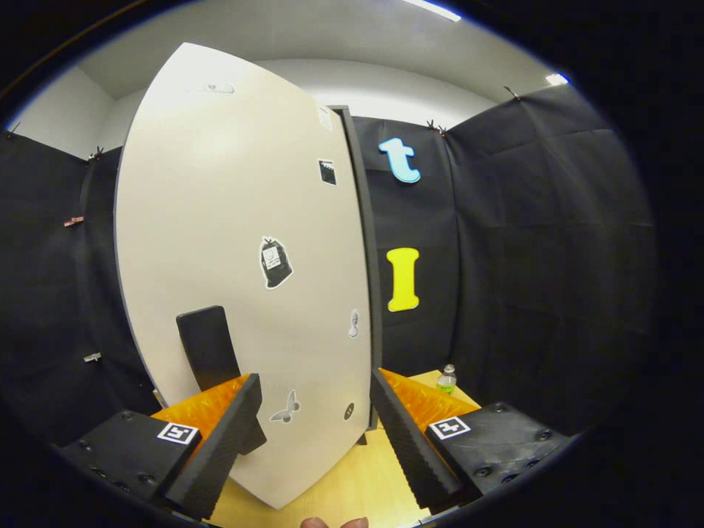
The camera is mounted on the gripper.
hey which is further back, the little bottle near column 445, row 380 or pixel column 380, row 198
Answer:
pixel column 380, row 198
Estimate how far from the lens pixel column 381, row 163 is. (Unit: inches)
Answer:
around 41.4 in
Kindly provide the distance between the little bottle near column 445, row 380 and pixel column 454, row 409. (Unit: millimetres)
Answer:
around 698 mm
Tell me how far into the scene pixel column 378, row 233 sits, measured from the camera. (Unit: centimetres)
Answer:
around 107.2 cm
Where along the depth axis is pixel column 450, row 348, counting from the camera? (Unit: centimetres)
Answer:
around 120.6 cm
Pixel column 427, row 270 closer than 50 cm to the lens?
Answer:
no
